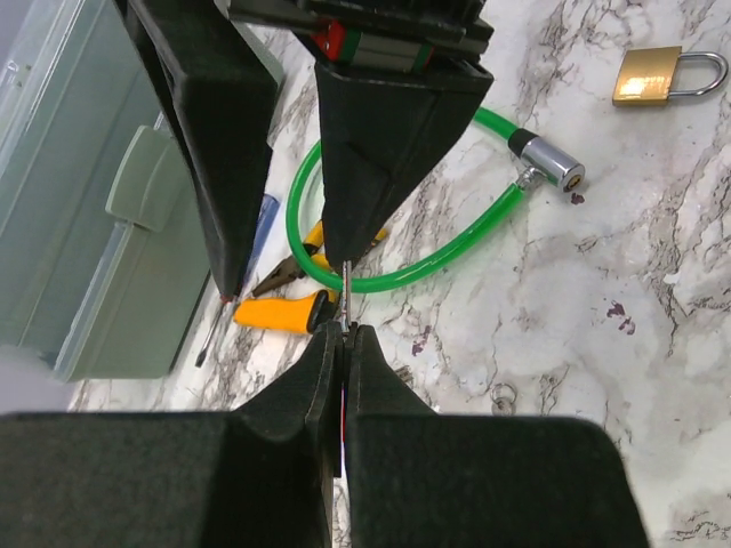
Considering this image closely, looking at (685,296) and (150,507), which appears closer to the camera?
(150,507)

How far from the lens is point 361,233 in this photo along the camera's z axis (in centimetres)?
16.1

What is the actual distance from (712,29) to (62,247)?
0.52 m

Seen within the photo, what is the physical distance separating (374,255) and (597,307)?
18.1 centimetres

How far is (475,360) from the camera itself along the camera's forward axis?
0.31m

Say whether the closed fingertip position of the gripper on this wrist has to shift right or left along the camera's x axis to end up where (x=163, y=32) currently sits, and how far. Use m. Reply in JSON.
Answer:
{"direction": "left", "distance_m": 0.038}

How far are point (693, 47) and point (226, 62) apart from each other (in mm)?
315

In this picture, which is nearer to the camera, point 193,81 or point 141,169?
point 193,81

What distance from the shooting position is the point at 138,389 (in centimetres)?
54.3

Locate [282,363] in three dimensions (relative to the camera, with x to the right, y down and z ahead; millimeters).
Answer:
(-80, 77, 412)

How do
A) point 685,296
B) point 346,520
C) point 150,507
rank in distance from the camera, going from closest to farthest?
point 150,507 → point 346,520 → point 685,296

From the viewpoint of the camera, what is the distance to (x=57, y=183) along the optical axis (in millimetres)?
389

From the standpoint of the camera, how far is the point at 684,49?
0.28 m

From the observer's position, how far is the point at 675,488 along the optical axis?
0.23m

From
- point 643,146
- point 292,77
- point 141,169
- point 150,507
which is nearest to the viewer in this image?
point 150,507

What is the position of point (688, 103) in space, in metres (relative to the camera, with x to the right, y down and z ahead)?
(0.197, -0.109, 0.273)

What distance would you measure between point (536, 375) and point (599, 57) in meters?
0.23

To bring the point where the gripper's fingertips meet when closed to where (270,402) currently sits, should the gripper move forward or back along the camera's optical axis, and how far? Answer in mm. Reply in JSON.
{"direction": "back", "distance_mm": 66}

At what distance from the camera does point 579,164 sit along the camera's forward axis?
0.927 feet

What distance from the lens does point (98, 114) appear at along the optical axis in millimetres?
399

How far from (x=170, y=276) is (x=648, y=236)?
0.43 metres

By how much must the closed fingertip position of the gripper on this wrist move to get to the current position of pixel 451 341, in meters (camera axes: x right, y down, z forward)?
(0.066, 0.026, 0.172)

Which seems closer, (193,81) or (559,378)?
(193,81)

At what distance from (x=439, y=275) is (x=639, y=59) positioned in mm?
192

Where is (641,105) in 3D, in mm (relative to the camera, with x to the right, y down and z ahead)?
(177, -113, 287)

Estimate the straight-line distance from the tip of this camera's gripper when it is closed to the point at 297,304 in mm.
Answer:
248

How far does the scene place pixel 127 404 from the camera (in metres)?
0.55
